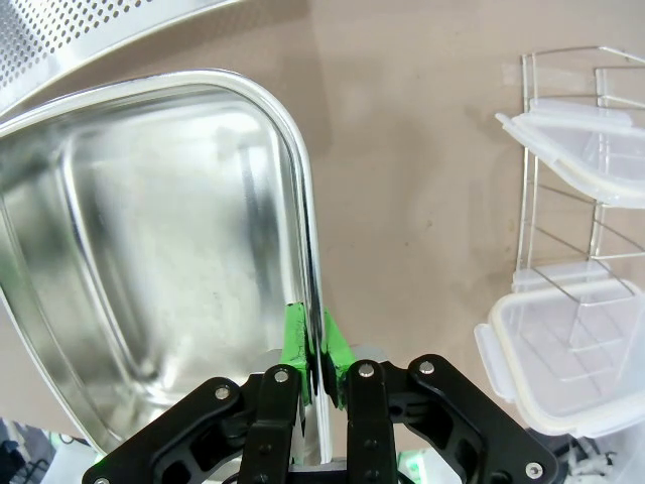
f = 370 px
Give me the range from the camera to the point at (331,185).
[A] 15.8cm
[B] 29.4cm
Answer: [B]
Give me the range from the camera to the point at (377,261).
[A] 45.0cm
[B] 31.2cm
Answer: [B]
Give me the range from the camera to the point at (211,32).
[A] 42.7cm
[B] 25.8cm
Answer: [B]
Give me the range from the camera to the point at (532,226).
[A] 54.4cm
[B] 30.3cm
Answer: [B]
Give me the range from the camera to the point at (382,30).
[A] 26.0cm
[B] 48.4cm
Answer: [A]
